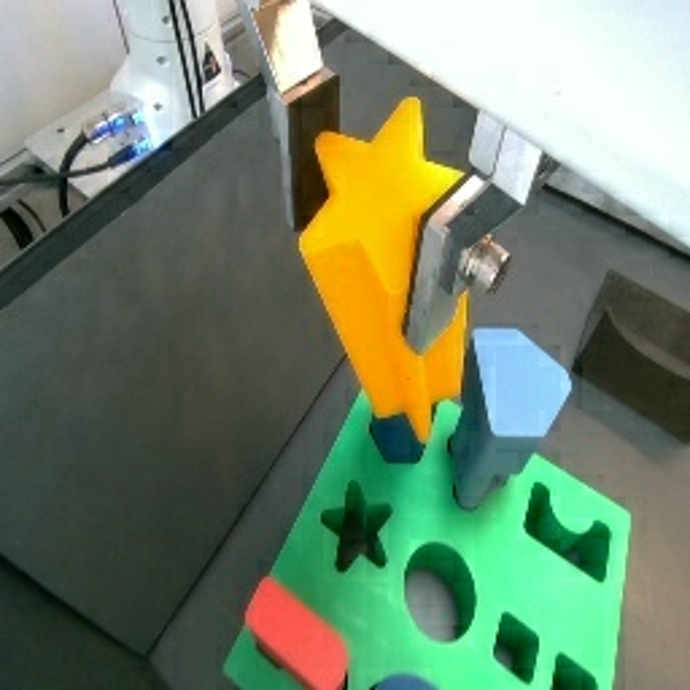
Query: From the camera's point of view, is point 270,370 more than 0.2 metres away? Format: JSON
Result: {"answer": true}
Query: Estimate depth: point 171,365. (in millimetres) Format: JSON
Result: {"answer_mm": 340}
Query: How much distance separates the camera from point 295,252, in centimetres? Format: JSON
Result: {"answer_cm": 42.0}
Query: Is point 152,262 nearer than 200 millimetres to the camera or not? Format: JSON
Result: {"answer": false}
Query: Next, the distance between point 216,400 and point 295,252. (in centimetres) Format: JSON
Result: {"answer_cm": 13.4}
